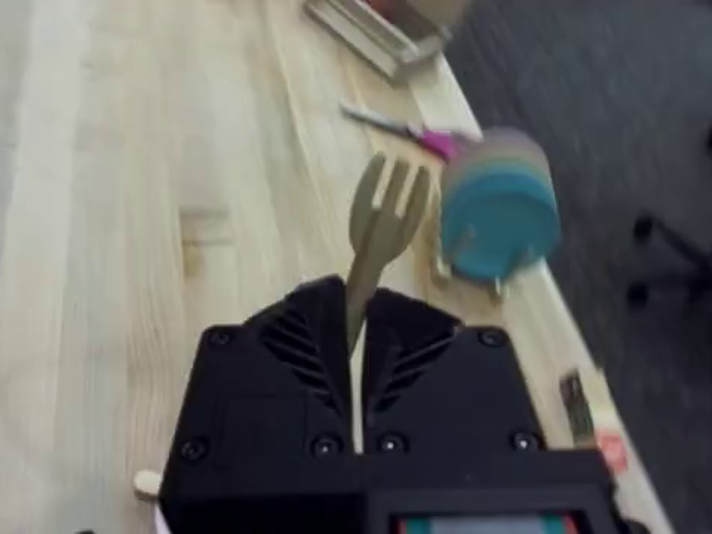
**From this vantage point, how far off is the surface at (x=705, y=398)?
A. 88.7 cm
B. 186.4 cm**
B.

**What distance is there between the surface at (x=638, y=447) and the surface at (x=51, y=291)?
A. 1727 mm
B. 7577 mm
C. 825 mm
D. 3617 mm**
A.

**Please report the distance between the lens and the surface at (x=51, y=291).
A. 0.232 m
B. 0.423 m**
B.

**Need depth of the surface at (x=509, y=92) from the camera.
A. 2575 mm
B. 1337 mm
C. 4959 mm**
A.

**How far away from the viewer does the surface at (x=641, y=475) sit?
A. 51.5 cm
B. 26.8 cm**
A.

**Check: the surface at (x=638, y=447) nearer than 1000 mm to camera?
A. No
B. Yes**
A.

